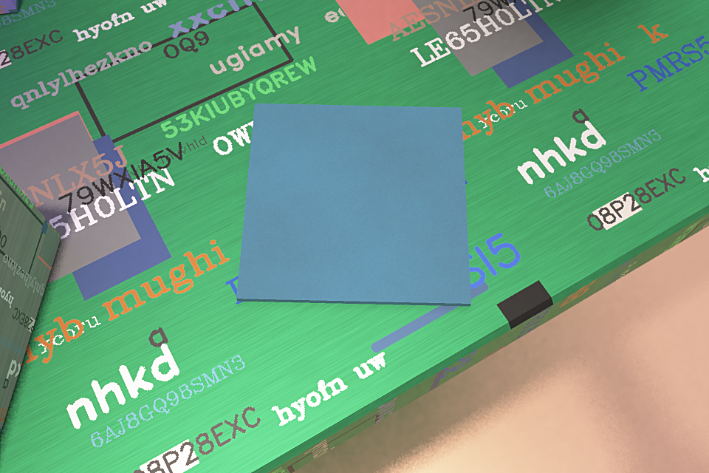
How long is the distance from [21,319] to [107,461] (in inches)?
1.93

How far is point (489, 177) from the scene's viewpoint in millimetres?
244

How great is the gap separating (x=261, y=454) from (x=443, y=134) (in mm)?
120

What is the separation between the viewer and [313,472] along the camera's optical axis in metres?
1.028

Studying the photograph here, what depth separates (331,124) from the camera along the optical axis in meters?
0.249

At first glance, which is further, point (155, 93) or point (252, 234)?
point (155, 93)

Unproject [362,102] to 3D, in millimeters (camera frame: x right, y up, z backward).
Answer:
(3, 48, -256)

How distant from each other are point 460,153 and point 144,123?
110mm

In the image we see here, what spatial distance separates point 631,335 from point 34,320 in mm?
1047

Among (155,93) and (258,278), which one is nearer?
(258,278)

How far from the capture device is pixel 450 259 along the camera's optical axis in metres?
0.228

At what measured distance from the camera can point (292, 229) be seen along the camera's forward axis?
0.233 meters

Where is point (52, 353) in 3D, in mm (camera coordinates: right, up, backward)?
(-91, -35, -218)

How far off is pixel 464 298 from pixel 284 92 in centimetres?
9.8

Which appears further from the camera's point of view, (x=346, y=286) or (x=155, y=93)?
(x=155, y=93)

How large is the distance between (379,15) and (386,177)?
72 mm

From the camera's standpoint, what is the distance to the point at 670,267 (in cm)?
116.4

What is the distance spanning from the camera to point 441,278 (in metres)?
0.226

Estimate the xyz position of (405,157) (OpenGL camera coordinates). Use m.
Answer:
(0.017, 0.027, -0.244)

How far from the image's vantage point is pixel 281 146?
0.806 feet

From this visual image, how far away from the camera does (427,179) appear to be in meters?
0.241
